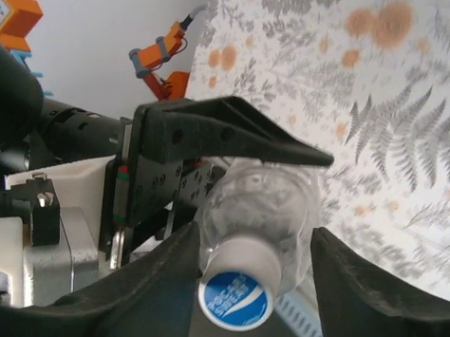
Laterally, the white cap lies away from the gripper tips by 5 millimetres to the left.
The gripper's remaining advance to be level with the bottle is 15 millimetres.
